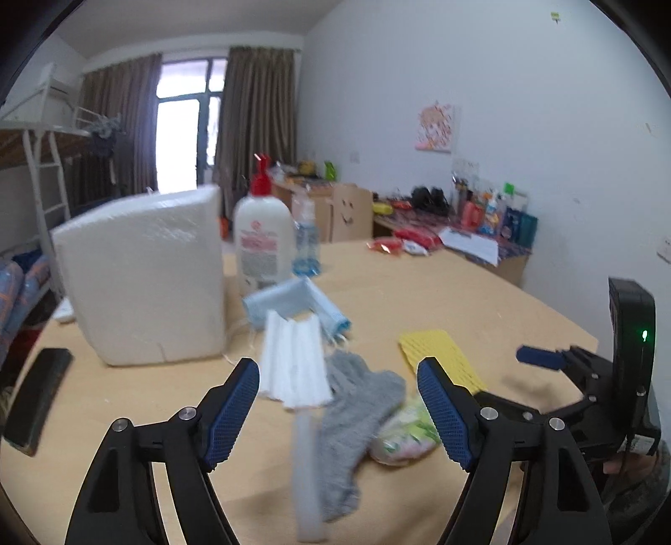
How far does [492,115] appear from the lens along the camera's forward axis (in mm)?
880

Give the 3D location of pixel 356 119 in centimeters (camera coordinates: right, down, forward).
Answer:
(16.1, -148.5, 187.2)

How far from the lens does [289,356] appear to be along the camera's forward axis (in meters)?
0.24

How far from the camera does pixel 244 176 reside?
307.1cm

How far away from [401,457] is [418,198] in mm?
1283

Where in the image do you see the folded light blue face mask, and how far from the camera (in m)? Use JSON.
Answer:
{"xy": [294, 302], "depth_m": 0.305}

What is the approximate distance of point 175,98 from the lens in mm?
2224

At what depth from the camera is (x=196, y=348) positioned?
217mm

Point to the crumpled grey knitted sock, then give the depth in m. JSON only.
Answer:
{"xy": [361, 403], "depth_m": 0.198}

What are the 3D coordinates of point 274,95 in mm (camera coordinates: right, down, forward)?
(-872, -2687, 2717)

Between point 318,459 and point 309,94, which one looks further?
point 309,94

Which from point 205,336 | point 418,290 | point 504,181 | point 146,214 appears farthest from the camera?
point 504,181

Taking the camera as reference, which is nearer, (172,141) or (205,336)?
(205,336)

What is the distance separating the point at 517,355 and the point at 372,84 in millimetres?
2207

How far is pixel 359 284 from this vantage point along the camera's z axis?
43.0 centimetres

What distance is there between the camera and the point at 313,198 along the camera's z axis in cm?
162.8

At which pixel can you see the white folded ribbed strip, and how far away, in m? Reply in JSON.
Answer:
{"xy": [294, 361], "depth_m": 0.241}

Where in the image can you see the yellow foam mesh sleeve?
(440, 361)

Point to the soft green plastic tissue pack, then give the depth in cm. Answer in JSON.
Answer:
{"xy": [403, 432], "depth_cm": 15.6}

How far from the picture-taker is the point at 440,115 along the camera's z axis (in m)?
1.16

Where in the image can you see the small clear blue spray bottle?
(306, 243)

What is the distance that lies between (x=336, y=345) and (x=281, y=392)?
93mm

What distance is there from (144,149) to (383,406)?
149.94 inches
